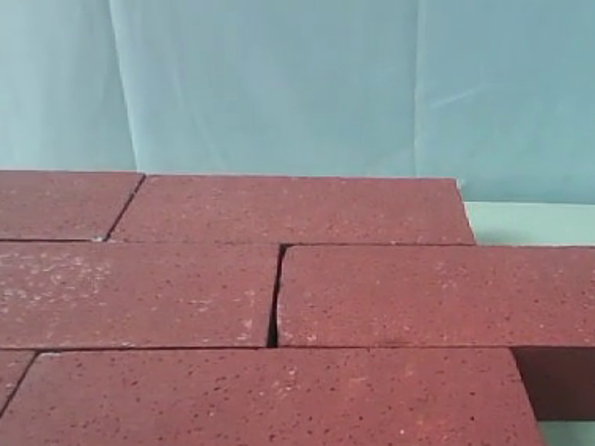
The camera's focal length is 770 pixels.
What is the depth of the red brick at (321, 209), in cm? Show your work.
Physical span ~ 23.5 cm
Endpoints: (130, 207), (465, 212)
Apparent span = sqrt((465 - 130)**2 + (212 - 207)**2) = 335 px
Distance from the camera = focal length * physical span / apparent span = 770 * 23.5 / 335 = 54.0 cm
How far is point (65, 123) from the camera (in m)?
0.67
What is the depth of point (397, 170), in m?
0.69
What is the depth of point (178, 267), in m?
0.47
